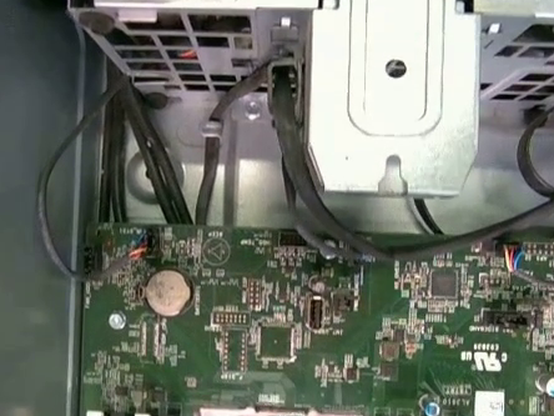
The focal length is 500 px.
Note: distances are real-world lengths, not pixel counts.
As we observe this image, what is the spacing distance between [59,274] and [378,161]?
13.9cm

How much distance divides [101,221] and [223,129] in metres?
0.07

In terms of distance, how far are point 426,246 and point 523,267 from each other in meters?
0.05

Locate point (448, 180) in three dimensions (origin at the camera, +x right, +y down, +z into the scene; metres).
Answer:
(0.048, -0.008, 0.143)

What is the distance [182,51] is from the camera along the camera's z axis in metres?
0.18

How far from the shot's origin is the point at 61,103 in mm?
201

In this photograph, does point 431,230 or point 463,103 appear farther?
point 431,230

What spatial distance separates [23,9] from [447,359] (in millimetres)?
219

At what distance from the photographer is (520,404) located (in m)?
0.22

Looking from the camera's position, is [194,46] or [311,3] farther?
[194,46]

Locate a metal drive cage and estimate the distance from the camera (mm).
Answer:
(392, 71), 146 mm

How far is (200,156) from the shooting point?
242 mm

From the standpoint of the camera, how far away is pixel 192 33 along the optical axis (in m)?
0.17

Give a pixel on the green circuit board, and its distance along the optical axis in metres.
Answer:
[267,346], 0.220 metres

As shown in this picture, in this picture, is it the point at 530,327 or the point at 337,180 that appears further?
the point at 530,327

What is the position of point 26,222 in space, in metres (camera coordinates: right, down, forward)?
(-0.091, 0.005, 0.175)

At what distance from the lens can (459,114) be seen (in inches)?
5.68

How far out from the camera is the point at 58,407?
200 mm

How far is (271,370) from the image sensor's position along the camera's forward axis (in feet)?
0.72
